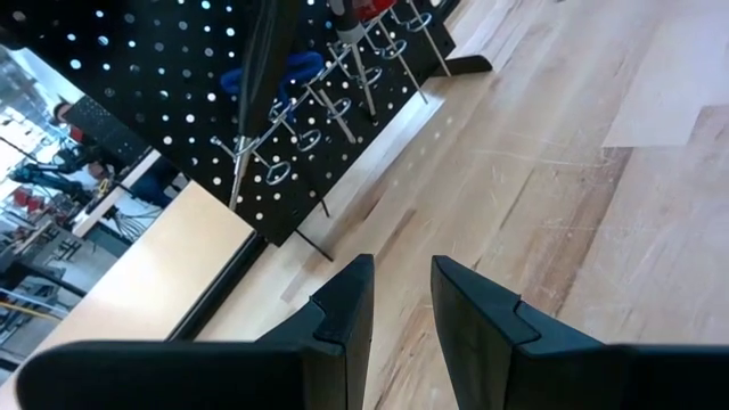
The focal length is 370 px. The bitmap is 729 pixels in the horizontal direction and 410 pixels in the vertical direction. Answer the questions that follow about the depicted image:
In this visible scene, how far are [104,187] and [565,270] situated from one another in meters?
2.752

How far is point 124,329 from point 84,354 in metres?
0.656

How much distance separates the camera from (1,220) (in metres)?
2.590

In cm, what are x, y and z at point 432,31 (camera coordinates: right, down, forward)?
(6.6, -18.2, 37.7)

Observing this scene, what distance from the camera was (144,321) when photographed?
53.2 cm

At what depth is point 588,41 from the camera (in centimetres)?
31.7

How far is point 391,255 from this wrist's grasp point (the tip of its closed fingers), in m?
0.185

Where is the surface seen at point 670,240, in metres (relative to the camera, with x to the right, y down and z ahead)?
(0.146, 0.016, 0.176)

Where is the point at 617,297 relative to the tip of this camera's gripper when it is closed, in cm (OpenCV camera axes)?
(10.9, 2.4, 6.5)

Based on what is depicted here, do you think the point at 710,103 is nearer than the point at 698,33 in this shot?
Yes

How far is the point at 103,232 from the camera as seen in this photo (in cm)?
220.6

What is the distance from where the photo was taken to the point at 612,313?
0.563 feet

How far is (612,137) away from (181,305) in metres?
0.502

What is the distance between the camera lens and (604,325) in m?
0.170

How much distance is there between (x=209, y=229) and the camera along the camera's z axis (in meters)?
0.620

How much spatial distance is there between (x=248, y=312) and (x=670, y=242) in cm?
34.1

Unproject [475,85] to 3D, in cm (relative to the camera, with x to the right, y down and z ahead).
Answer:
(11.2, -12.8, 38.5)

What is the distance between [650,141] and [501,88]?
6.26 inches

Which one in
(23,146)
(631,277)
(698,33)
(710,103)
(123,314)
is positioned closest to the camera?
(631,277)

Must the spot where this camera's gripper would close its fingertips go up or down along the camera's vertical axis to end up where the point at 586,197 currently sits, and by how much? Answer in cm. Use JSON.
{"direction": "up", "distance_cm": 2.5}

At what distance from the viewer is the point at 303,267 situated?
1.184ft

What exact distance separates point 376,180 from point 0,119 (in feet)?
11.809

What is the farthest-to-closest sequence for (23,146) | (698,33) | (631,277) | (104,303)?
(23,146) → (104,303) → (698,33) → (631,277)

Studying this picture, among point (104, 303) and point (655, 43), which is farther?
point (104, 303)

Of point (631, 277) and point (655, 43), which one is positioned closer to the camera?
point (631, 277)

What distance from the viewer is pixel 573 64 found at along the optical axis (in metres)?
0.309

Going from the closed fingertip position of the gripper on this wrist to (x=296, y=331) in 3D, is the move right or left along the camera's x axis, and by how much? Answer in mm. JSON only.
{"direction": "left", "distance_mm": 22}
